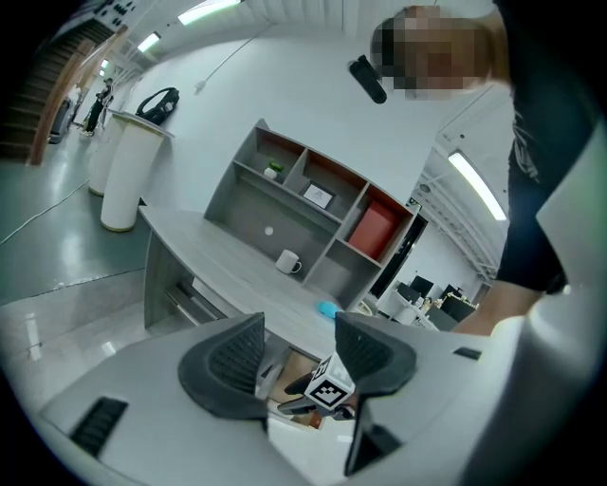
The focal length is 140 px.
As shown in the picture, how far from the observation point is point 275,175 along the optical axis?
644 mm

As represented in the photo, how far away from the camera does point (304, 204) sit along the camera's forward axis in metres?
0.678

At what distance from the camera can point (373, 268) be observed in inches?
25.04

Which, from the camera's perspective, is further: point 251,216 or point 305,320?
point 251,216

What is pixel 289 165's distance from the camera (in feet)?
2.342

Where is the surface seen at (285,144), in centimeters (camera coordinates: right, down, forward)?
(-9.1, -50.2, 64.7)

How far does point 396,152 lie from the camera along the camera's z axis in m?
0.640

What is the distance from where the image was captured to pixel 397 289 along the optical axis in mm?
2942

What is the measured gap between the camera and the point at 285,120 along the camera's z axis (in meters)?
0.692

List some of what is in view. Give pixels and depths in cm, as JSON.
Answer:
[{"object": "white mug", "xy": [287, 263], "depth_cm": 66.1}]

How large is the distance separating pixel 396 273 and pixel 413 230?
1220 millimetres

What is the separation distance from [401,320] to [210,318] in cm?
448.5

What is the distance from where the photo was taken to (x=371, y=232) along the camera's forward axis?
65.8cm

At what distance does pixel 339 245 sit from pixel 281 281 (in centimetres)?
33.9

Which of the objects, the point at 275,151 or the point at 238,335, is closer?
the point at 238,335

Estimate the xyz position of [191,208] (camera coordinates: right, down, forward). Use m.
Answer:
(-0.777, -0.236, 0.825)

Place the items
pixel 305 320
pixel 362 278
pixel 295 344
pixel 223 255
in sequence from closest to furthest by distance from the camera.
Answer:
pixel 295 344, pixel 305 320, pixel 223 255, pixel 362 278

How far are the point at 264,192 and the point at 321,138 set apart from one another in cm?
43.9
